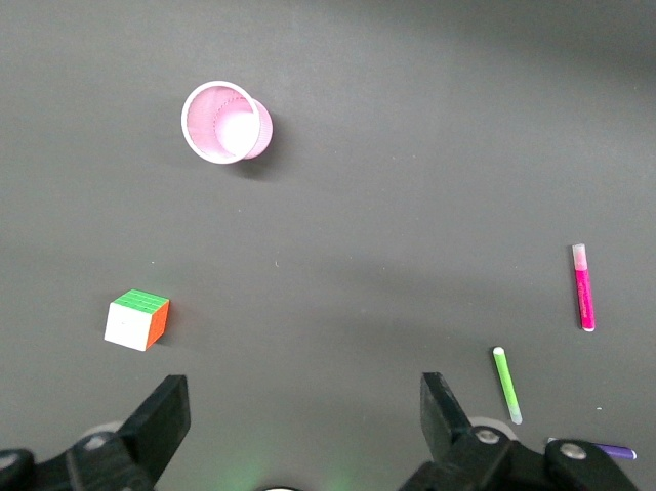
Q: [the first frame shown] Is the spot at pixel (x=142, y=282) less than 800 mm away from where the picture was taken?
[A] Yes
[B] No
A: [A]
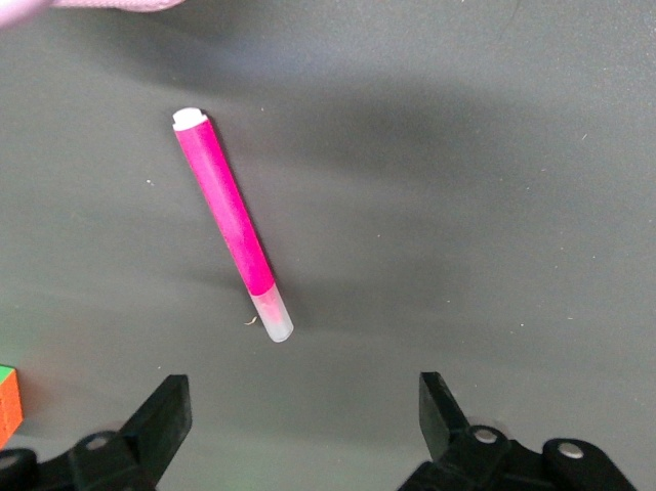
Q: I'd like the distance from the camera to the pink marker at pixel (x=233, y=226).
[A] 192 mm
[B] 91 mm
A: [A]
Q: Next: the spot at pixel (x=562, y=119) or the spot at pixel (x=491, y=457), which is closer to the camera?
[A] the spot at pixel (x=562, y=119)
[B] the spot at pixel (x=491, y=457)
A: [B]
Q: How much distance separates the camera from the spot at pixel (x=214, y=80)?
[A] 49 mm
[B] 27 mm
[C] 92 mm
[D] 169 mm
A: [D]
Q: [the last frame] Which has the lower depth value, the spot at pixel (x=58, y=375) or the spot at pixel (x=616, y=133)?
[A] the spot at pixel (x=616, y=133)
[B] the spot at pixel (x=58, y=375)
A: [A]
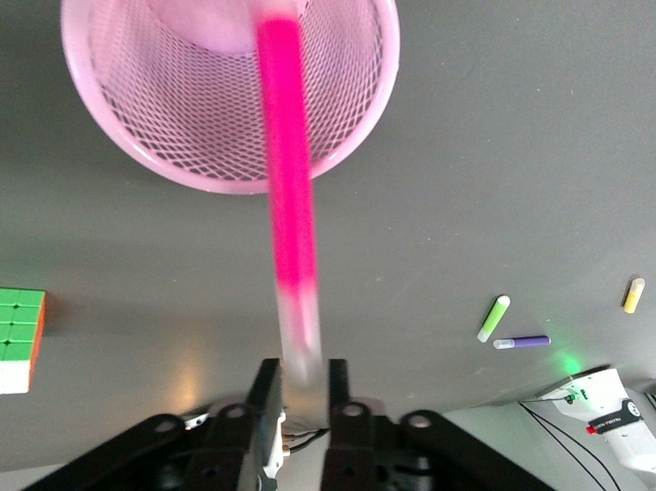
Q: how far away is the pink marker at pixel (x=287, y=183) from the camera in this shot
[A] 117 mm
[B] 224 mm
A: [A]
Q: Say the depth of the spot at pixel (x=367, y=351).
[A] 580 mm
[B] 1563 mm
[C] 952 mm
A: [A]
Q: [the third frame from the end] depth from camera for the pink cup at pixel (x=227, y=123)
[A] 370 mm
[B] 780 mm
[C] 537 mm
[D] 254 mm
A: [C]
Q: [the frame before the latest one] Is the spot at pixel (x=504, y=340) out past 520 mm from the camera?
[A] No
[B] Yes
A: [A]
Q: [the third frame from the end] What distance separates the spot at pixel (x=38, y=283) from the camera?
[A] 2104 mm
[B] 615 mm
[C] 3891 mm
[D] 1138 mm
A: [B]
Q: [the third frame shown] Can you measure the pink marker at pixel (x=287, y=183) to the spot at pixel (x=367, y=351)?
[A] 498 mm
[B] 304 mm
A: [A]
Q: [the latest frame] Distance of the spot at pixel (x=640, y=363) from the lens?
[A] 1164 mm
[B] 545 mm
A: [A]
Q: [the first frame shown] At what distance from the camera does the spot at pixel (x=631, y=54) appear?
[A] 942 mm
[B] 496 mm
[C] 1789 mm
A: [B]
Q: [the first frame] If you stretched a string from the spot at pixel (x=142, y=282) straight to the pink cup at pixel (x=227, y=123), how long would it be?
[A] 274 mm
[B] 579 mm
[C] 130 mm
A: [A]
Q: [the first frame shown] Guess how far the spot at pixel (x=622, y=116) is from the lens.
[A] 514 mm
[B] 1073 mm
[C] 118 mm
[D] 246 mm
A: [A]
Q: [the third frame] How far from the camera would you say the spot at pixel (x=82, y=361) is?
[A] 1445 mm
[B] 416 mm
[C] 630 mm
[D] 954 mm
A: [B]
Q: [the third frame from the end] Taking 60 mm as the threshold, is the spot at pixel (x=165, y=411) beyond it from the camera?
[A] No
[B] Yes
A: [B]
